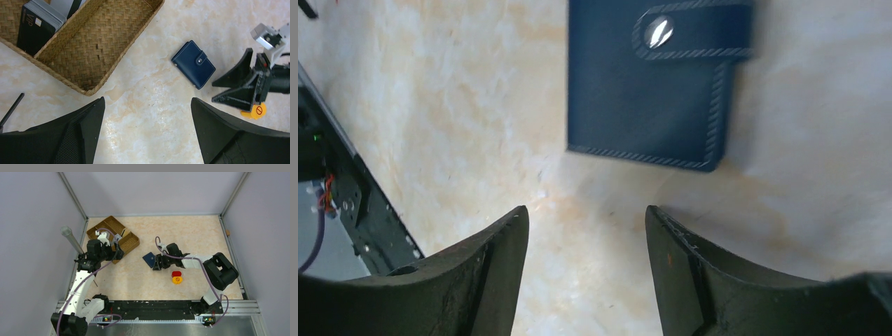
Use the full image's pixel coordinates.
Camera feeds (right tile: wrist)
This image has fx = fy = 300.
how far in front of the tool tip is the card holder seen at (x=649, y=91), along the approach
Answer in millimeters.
Roughly 24 mm
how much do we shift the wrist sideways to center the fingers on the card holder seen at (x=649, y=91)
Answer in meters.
Right 0.026 m
